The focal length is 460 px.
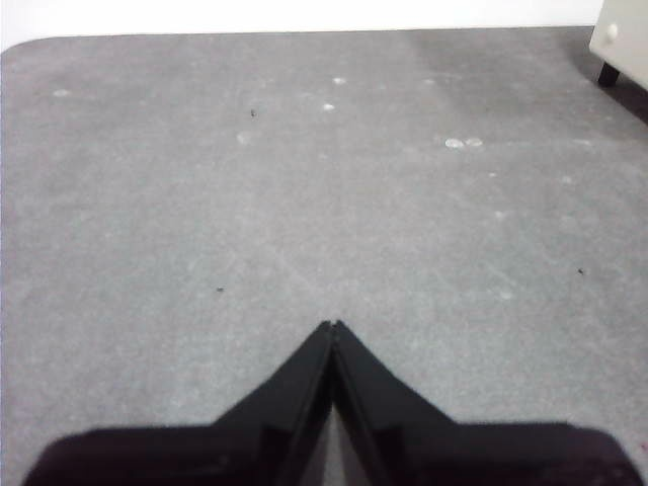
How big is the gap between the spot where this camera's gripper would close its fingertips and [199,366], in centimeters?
13.4

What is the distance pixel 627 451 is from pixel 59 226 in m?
0.354

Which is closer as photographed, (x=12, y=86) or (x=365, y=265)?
(x=365, y=265)

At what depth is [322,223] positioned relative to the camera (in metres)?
0.323

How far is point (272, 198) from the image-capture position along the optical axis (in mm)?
345

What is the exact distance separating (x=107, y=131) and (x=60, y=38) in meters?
0.327

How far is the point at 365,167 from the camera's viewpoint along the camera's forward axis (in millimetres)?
380

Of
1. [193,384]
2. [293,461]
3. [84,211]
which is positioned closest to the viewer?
[293,461]

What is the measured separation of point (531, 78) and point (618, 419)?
42.4 cm

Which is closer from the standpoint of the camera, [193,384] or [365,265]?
[193,384]

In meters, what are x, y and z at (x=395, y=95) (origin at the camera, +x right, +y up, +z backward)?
(0.068, 0.158, -0.492)

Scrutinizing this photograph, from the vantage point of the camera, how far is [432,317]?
25.8cm

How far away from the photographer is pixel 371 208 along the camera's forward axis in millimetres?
337

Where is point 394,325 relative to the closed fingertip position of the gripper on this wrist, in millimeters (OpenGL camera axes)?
(34, -16, -130)

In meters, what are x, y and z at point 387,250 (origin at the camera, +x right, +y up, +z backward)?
(0.036, -0.005, -0.302)

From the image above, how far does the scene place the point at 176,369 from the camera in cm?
23.3

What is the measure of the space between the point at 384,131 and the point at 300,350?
1.151 feet

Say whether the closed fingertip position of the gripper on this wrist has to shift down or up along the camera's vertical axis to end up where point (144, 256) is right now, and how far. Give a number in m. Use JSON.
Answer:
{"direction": "up", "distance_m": 0.021}

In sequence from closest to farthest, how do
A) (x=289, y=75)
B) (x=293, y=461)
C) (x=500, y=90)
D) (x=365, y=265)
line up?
(x=293, y=461), (x=365, y=265), (x=500, y=90), (x=289, y=75)

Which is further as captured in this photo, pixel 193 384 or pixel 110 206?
pixel 110 206

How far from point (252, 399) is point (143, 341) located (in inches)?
7.12

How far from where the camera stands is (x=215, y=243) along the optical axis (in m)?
0.307

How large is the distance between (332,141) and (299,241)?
0.470 ft

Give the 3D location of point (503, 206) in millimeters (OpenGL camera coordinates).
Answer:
(126, 28, -338)

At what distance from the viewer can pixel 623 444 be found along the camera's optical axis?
0.201m

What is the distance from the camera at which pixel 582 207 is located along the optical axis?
13.23 inches

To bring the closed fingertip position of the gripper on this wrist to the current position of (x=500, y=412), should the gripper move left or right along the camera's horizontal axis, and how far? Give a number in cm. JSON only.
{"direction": "right", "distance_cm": 7.7}
